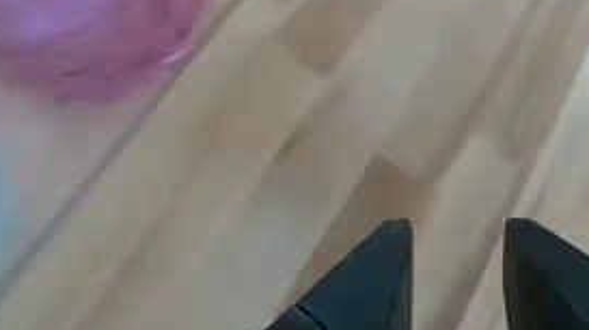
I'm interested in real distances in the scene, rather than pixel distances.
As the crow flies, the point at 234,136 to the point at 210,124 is 1.4 cm.
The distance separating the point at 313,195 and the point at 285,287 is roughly 5.0 cm.
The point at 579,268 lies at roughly 8.2 cm from the camera.
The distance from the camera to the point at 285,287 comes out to 35.3 cm.
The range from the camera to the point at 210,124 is 36.8 cm.
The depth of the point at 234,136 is 36.9 cm.
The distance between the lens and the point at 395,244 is 9.5 cm.
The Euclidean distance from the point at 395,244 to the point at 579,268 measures 2.4 cm.
